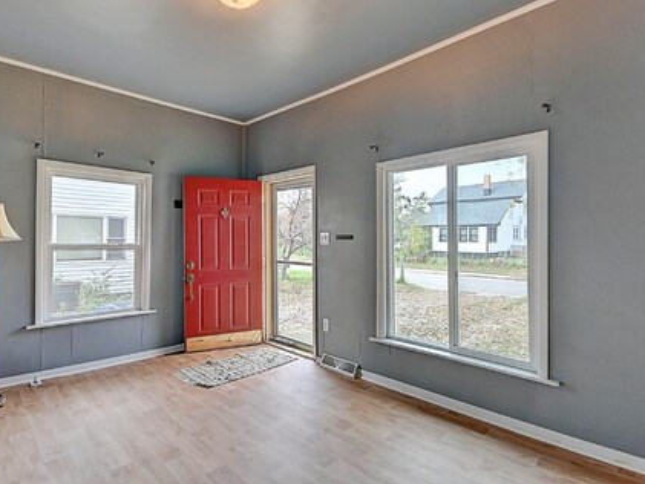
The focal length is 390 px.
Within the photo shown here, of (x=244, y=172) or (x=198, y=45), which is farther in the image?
(x=244, y=172)

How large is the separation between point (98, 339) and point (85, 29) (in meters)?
2.91

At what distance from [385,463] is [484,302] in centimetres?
137

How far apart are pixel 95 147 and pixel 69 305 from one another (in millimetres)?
1628

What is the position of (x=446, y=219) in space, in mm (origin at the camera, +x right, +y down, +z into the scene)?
(1030, -187, 3217)

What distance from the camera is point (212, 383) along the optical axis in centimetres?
363

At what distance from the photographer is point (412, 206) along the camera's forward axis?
3494 mm

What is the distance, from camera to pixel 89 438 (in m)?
2.70

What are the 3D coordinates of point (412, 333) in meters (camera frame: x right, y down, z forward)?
(0.81, 0.81, 3.50)

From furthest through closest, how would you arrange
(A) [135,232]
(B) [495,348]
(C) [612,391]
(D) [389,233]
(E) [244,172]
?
(E) [244,172] > (A) [135,232] > (D) [389,233] > (B) [495,348] > (C) [612,391]

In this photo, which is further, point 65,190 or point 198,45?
point 65,190

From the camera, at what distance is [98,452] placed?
8.27ft

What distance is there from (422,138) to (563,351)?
1903 millimetres

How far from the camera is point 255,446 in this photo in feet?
8.52

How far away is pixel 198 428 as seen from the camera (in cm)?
283

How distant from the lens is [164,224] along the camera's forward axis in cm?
459

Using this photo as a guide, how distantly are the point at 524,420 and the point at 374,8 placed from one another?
3019mm

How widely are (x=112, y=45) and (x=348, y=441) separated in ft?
11.7

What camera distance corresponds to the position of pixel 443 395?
3167mm

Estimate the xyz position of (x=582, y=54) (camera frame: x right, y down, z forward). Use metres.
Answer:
(1.66, -1.19, 2.42)

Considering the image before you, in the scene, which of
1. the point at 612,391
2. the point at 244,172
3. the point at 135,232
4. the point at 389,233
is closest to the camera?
the point at 612,391

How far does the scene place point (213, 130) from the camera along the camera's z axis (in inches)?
197
